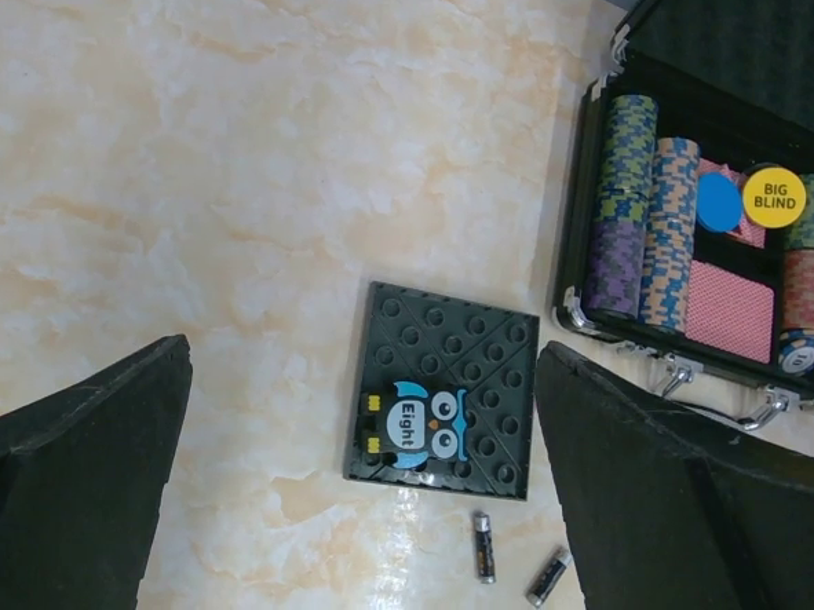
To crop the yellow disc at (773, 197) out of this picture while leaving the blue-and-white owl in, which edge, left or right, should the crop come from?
right

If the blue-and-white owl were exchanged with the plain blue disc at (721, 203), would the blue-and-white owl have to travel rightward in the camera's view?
yes

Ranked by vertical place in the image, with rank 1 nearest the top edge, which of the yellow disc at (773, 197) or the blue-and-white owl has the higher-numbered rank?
the blue-and-white owl

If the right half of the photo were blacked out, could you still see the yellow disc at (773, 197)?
no

